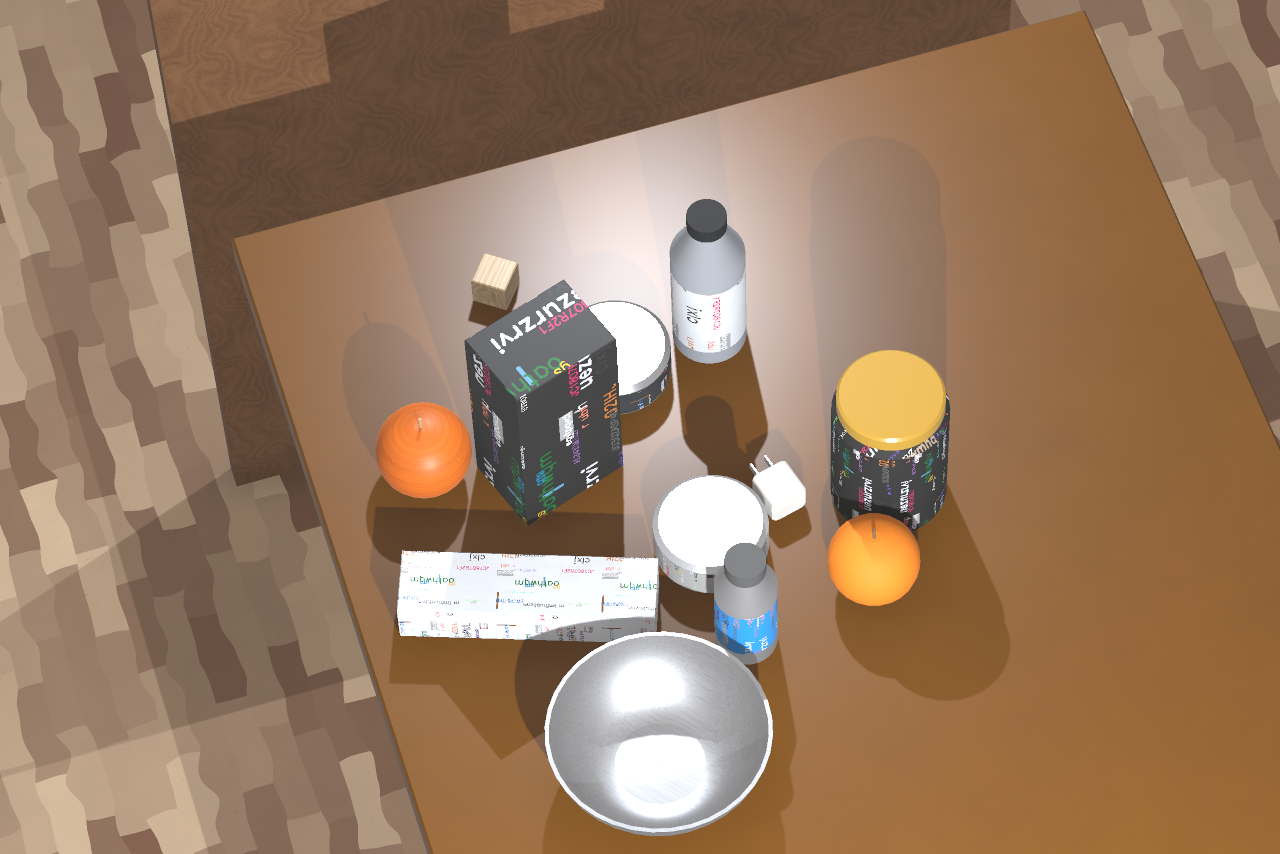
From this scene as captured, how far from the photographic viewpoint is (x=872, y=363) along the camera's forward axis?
3.680m

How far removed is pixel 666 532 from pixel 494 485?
146mm

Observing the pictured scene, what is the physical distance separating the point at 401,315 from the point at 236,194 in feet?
1.180

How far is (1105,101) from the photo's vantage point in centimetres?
395.9

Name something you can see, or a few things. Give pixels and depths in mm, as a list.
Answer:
- bottle (746, 604): 3633 mm

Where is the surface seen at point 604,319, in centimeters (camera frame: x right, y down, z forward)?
(-2.7, -8.1, 382.2)

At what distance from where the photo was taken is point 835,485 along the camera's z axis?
12.271 ft

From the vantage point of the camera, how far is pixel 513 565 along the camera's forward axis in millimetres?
3706

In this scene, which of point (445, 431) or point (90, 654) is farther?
point (90, 654)

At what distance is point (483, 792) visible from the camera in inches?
143.73

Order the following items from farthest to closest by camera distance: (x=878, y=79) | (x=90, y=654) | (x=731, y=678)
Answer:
(x=90, y=654), (x=878, y=79), (x=731, y=678)

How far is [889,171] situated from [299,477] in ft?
2.718

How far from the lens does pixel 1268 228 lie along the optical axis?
466.2cm

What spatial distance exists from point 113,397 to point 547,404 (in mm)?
1029

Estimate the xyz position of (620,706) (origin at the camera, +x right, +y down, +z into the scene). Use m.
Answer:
(-0.014, 0.201, 3.672)

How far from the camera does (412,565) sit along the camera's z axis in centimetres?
370.9

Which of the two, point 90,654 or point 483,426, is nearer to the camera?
point 483,426

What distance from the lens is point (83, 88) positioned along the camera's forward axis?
15.689ft
